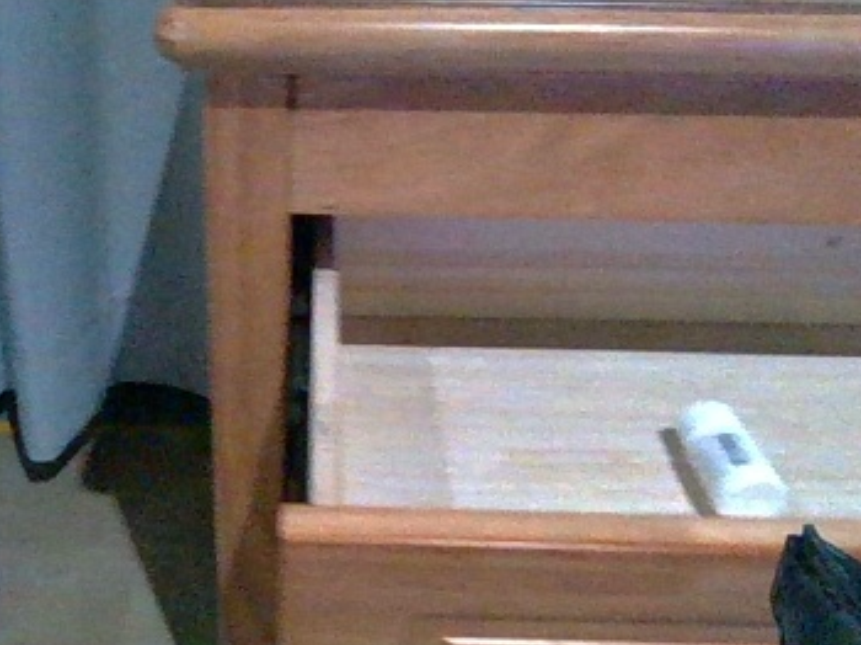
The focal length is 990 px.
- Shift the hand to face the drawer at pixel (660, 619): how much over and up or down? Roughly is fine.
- Right by 106 millimeters, down by 152 millimeters
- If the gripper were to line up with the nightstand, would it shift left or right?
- Left
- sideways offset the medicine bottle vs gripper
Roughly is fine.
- Right by 174 millimeters
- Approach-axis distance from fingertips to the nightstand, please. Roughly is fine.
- 291 millimeters
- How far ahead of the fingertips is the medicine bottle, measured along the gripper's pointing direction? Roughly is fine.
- 257 millimeters
